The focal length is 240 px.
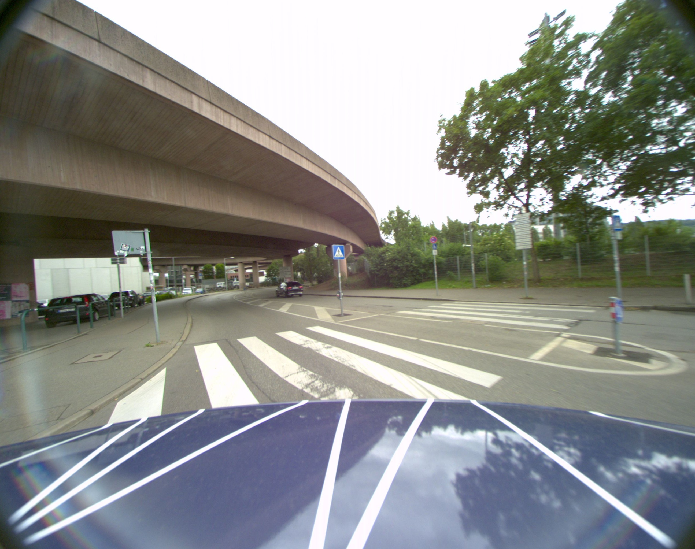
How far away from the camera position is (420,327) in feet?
26.5

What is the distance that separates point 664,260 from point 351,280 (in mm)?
26285

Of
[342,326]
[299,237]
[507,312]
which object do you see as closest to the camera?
[342,326]

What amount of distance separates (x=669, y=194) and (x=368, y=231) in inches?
1219

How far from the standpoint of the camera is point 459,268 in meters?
20.4

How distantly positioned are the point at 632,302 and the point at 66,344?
65.1ft

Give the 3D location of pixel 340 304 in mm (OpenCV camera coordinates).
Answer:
(-552, 1843, 16256)

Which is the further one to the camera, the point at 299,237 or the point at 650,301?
the point at 299,237

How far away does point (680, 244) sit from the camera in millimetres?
13464

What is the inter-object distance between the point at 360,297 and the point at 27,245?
2259cm

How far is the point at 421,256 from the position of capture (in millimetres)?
23489

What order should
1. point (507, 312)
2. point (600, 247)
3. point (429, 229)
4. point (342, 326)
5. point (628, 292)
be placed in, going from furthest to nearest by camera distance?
point (429, 229) → point (600, 247) → point (628, 292) → point (507, 312) → point (342, 326)

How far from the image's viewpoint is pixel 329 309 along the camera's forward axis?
43.2 ft

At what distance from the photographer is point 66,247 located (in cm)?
1757

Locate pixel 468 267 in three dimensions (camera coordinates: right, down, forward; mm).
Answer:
(10464, -823, 21339)

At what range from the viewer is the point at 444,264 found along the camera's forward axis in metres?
22.3

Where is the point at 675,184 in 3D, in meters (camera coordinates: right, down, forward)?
(15.47, -4.39, 11.57)

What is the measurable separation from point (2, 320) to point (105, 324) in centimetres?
771

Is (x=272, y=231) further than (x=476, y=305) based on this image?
Yes

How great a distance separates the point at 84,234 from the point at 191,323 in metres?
13.7

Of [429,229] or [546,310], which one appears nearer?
[546,310]

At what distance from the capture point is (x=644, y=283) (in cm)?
1229

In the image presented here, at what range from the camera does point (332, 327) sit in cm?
843
